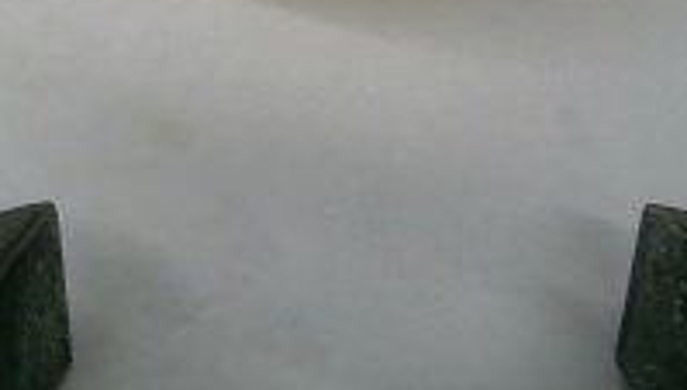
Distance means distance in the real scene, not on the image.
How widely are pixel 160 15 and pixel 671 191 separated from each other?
88 millimetres

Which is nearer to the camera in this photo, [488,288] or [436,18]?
[488,288]

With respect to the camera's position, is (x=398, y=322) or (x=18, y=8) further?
(x=18, y=8)

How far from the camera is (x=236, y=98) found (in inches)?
4.78

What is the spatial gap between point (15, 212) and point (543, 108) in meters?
0.08

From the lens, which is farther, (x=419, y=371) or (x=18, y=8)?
(x=18, y=8)

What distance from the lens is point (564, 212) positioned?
11.6 centimetres

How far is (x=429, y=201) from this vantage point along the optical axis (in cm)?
11.5

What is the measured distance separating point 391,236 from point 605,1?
6.2cm

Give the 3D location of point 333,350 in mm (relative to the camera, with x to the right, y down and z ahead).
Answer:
(-2, 21, 102)

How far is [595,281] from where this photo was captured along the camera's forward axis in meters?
0.11

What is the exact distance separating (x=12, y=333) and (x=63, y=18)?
7.3 centimetres

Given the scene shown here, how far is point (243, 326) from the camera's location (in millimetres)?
102

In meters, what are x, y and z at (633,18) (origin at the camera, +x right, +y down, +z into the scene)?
(0.050, -0.031, 0.137)

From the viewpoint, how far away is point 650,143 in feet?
0.41

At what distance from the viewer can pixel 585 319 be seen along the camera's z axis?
10.8cm

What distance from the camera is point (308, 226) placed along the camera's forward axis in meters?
0.11

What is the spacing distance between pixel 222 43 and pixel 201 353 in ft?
0.18

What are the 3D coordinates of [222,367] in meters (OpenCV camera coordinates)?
(-0.016, 0.023, 0.099)

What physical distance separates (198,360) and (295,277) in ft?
0.06

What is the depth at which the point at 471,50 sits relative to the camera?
0.428ft
